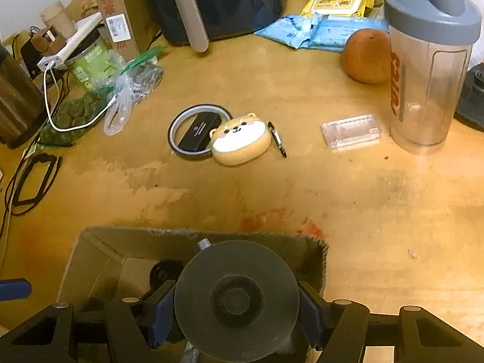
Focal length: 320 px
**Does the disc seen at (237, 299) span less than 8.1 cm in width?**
yep

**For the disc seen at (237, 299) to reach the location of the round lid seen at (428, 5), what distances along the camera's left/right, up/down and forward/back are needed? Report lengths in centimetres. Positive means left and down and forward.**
(-14.7, -19.3, +4.8)

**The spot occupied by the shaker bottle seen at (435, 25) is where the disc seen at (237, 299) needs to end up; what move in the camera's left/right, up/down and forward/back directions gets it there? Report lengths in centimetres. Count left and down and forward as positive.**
(-15.0, -17.6, +5.1)

